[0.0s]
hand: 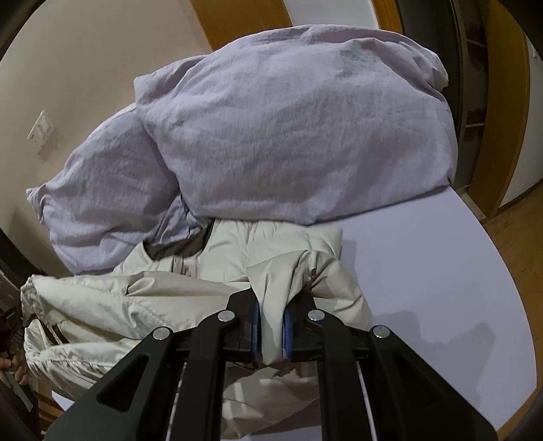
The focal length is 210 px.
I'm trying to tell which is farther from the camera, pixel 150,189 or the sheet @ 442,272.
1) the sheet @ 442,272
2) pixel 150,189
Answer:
2
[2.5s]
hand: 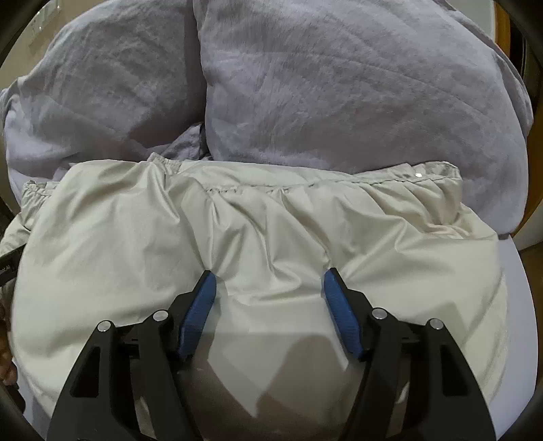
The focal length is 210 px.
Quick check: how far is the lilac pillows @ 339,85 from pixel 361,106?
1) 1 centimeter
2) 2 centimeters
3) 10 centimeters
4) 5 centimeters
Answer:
2
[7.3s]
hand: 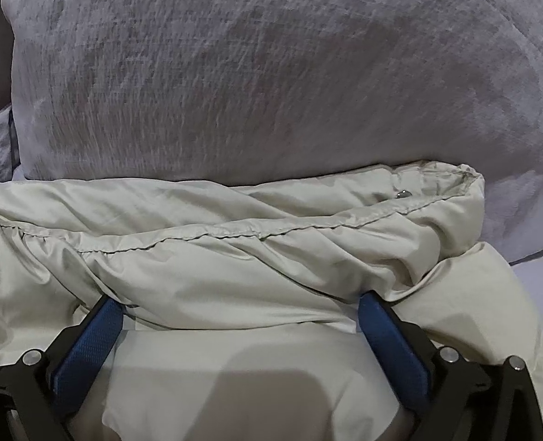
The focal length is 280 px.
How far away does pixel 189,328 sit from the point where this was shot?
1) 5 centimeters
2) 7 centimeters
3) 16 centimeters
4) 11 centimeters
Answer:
4
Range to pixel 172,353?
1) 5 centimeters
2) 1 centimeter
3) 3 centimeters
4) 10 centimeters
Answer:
4
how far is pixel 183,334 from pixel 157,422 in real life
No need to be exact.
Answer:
4 centimeters
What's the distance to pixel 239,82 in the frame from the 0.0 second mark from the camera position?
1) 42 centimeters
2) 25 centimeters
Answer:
2
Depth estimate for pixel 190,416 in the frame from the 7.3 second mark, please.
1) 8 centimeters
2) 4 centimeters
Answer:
1
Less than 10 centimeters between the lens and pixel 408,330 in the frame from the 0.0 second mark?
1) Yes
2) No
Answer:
2
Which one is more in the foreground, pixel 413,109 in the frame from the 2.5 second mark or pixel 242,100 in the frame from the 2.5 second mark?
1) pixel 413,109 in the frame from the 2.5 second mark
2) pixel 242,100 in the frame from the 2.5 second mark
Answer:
1
